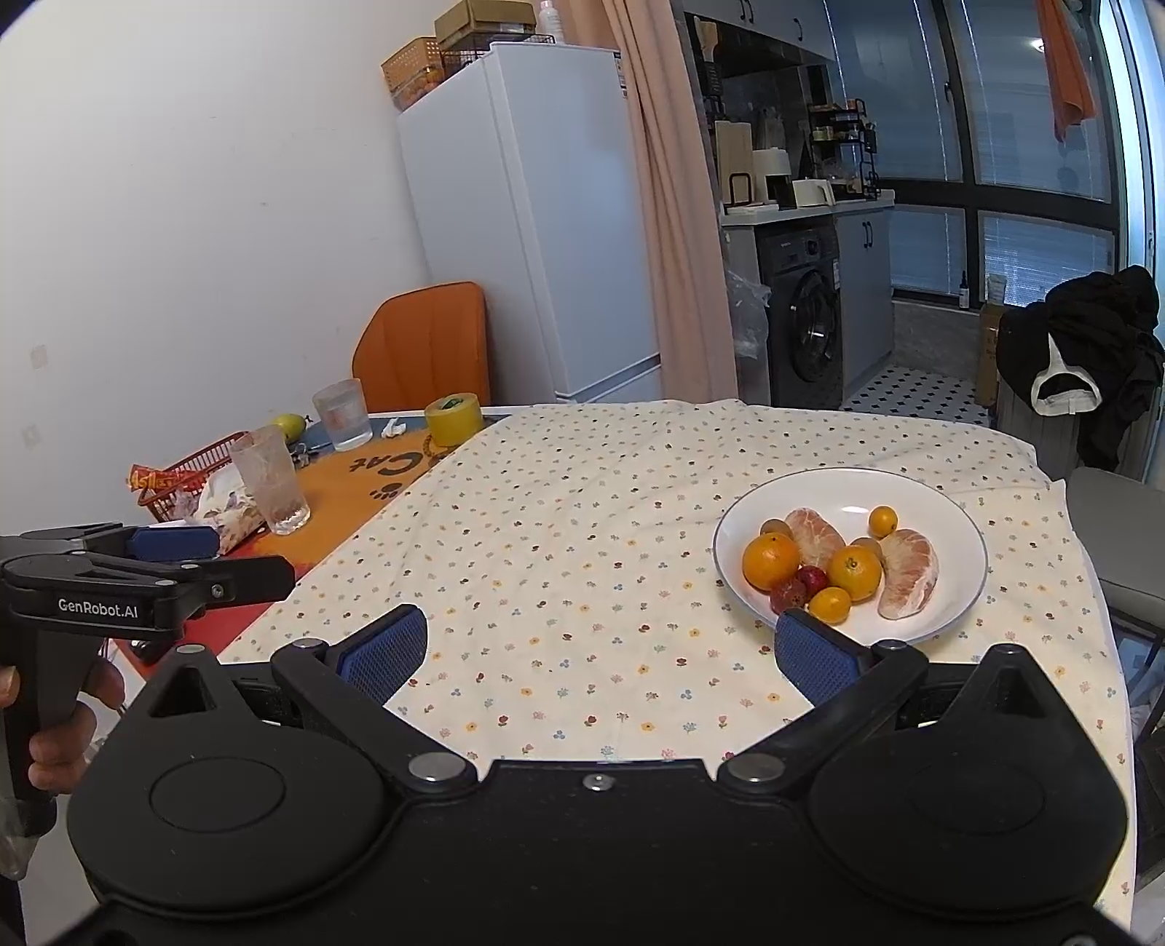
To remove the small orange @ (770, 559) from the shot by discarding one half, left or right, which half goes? right
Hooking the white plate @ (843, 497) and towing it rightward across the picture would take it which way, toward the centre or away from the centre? away from the centre
